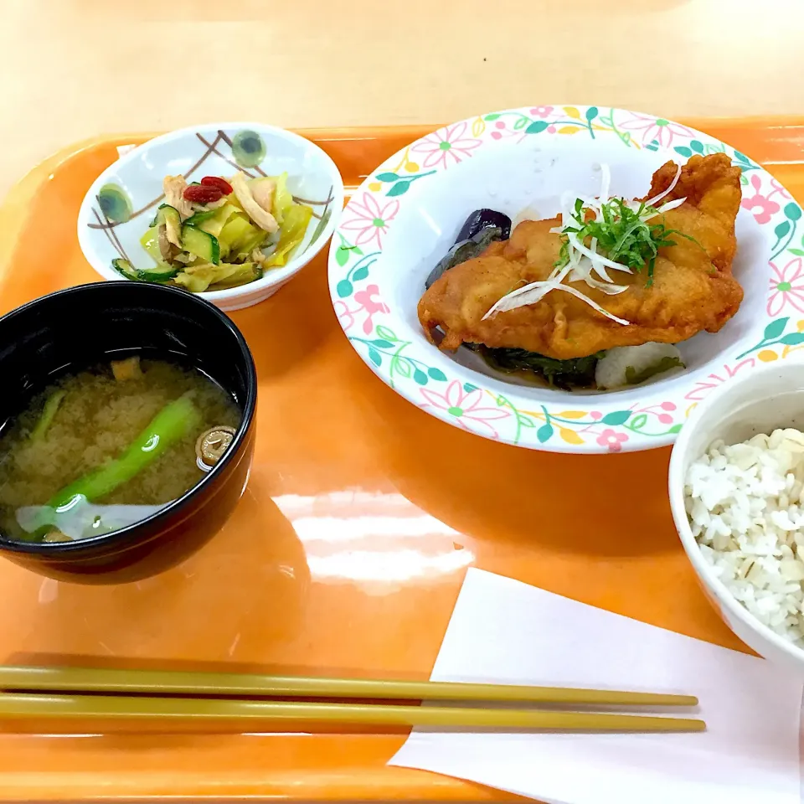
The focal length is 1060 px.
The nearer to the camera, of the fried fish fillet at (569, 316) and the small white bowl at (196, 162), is the fried fish fillet.
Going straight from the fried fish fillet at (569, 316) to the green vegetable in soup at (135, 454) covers 183 mm.
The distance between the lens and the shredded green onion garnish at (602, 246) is 438 mm.
